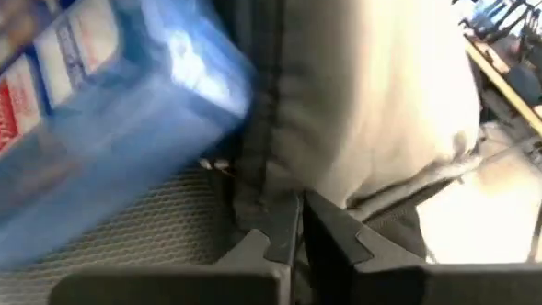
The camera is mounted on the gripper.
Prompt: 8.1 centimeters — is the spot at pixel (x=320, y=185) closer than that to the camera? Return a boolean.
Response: false

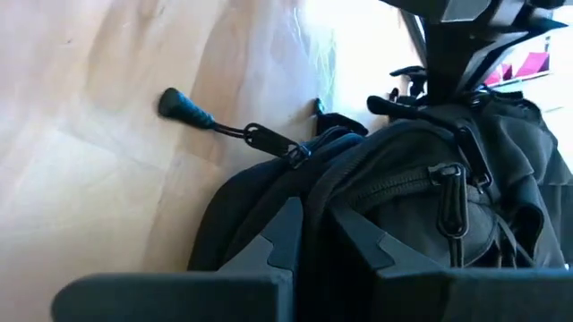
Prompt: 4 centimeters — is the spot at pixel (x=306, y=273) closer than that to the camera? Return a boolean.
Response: false

